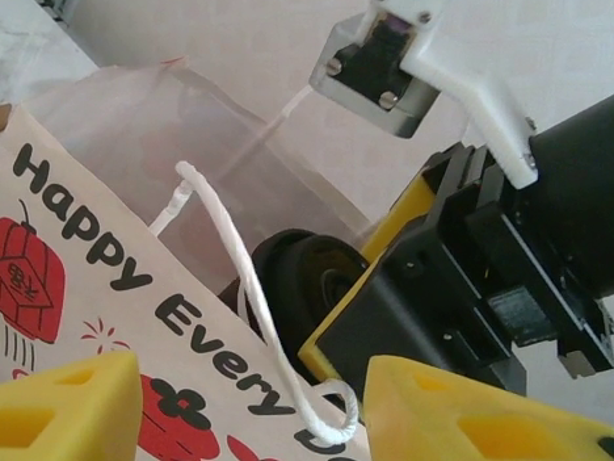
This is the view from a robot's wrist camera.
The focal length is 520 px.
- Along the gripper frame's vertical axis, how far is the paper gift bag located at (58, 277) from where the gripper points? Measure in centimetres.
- It's 4.9 centimetres down in the gripper's frame.
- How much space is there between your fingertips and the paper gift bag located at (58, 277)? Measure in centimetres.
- 13.6 centimetres away.
